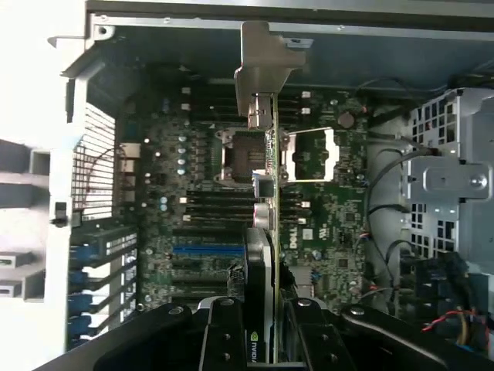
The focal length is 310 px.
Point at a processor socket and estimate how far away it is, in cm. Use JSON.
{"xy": [240, 154], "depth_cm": 38.2}
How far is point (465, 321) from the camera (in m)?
0.297
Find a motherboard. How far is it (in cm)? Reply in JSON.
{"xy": [192, 192], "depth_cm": 37.4}
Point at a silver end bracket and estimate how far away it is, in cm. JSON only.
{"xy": [266, 58], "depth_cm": 11.9}
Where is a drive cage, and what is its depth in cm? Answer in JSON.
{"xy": [455, 178], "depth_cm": 30.9}
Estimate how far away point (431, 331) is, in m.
0.310
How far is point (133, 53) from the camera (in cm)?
30.0
